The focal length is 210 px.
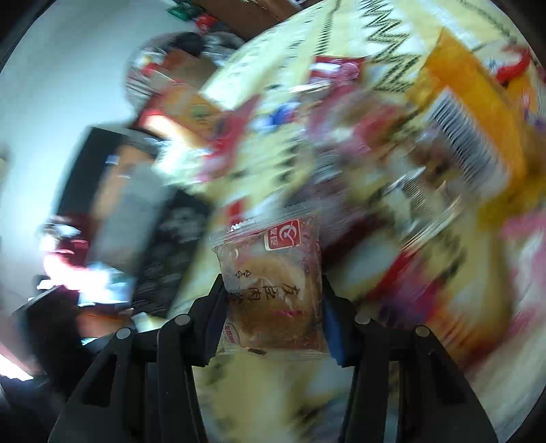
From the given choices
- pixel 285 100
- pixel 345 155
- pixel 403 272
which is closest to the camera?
pixel 403 272

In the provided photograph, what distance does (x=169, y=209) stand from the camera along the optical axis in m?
0.249

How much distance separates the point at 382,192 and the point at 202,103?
323 millimetres

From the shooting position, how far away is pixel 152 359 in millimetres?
61

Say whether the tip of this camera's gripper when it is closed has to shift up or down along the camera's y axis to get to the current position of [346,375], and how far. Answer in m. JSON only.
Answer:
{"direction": "down", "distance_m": 0.044}

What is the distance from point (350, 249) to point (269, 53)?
59.3cm

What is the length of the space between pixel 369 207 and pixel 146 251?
254 millimetres

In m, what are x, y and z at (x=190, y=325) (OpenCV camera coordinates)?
(-0.034, 0.041, 0.076)

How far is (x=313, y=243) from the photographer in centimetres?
9.8

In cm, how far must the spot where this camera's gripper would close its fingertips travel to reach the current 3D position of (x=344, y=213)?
6.6

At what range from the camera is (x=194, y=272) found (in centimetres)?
24.6

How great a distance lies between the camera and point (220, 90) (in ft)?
1.924

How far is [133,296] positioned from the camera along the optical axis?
222 millimetres

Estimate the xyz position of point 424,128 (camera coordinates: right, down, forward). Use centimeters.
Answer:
(10.8, -7.0, 10.7)

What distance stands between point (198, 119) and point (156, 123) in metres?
0.070

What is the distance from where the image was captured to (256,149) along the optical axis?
25.7 centimetres

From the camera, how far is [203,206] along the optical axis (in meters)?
0.281

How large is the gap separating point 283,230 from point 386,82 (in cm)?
18.4

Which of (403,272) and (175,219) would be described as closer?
(403,272)

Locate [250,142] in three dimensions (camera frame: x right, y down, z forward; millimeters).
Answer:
(-31, -117, 274)

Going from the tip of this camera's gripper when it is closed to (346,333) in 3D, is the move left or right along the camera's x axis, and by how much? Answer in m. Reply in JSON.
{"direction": "right", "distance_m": 0.028}

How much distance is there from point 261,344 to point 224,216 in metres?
0.169

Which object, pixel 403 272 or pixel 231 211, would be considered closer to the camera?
pixel 403 272

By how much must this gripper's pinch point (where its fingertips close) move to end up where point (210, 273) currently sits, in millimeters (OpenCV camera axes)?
(-69, 15, 90)

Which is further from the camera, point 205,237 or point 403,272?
point 205,237

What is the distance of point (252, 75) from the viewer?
42.5cm

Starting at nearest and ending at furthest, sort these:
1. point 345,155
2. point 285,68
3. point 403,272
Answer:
1. point 403,272
2. point 345,155
3. point 285,68
